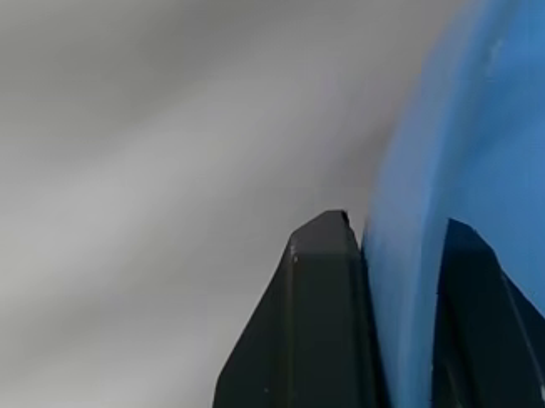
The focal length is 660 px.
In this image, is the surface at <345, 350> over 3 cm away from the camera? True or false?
true
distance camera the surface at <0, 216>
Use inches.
roughly 4.8 in
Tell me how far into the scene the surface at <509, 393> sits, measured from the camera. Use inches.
roughly 2.4 in
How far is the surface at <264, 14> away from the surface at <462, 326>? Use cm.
roughly 8.9 cm
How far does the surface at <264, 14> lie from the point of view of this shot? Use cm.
roughly 13.6 cm
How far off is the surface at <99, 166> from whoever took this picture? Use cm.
roughly 12.6 cm
